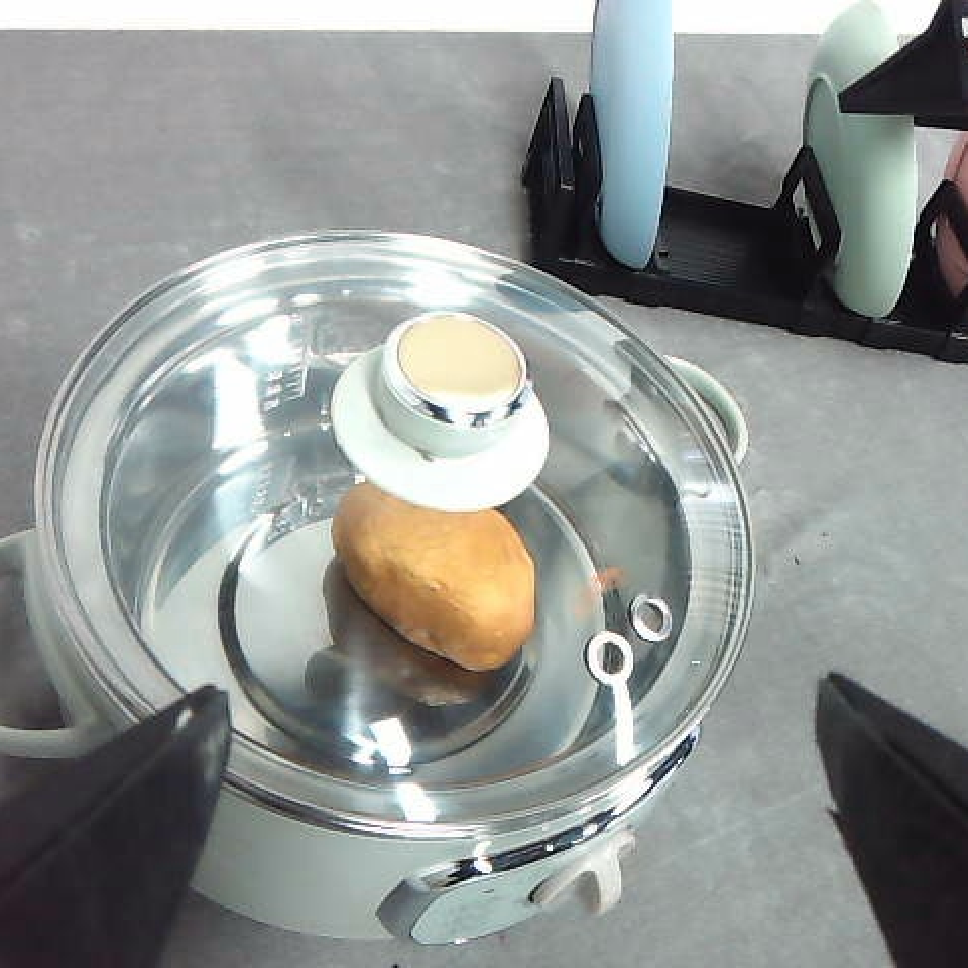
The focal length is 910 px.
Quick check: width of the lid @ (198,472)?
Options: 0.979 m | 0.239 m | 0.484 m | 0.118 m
0.239 m
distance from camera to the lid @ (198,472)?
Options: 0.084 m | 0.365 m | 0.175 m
0.365 m
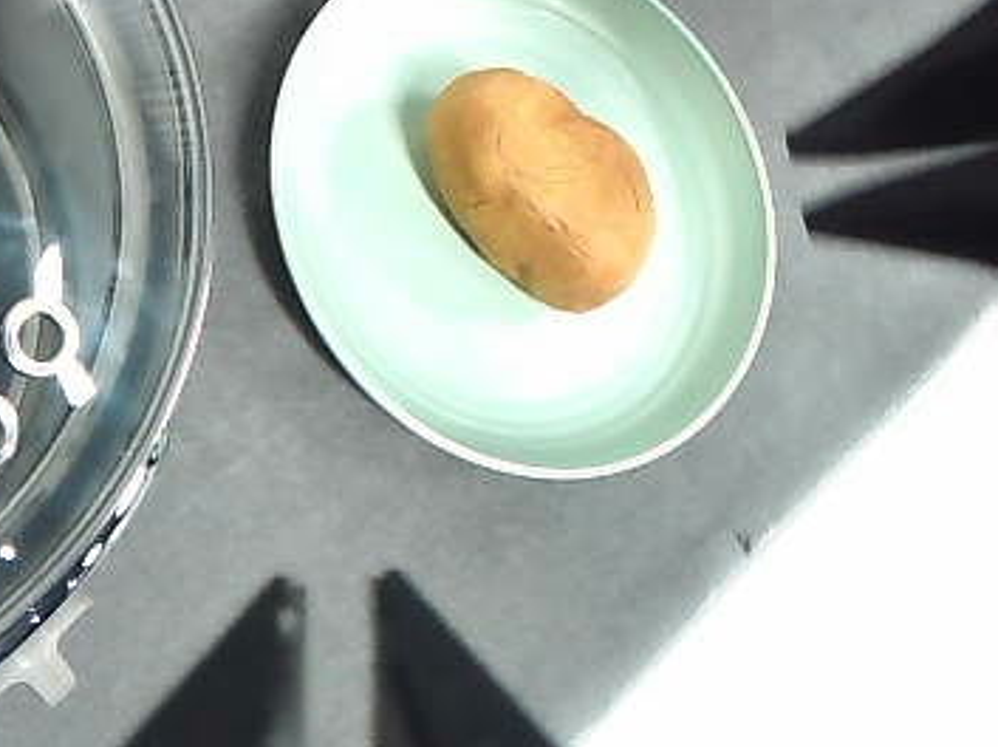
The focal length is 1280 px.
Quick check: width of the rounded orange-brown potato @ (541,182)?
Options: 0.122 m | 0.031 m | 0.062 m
0.062 m
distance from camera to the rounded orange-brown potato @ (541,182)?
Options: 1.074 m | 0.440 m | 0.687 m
0.440 m
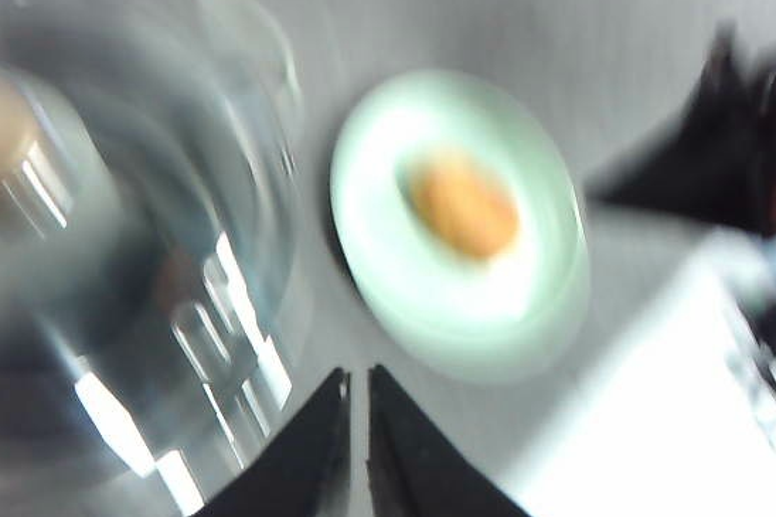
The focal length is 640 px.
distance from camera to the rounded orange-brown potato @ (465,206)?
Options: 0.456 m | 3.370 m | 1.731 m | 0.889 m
0.456 m
